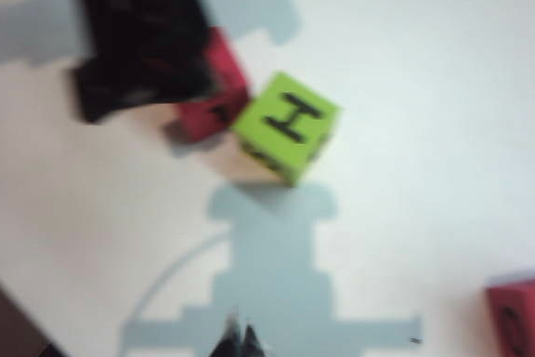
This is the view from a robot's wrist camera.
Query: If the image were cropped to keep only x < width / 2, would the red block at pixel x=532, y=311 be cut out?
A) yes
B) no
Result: A
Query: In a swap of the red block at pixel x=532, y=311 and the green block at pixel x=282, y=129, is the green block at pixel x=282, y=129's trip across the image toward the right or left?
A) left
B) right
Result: B
